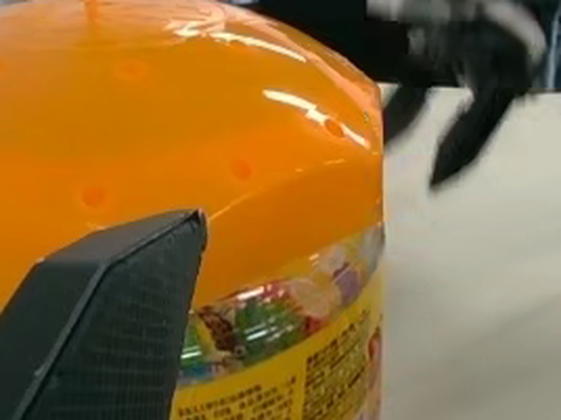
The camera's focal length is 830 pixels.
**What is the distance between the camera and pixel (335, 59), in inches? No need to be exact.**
Approximately 9 inches.

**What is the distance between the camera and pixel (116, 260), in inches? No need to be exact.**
Approximately 3 inches.

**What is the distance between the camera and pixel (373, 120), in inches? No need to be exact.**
Approximately 8 inches.

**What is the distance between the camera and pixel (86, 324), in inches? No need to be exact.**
Approximately 3 inches.

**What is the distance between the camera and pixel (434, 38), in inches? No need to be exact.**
Approximately 16 inches.

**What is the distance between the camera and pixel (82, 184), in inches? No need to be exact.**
Approximately 6 inches.

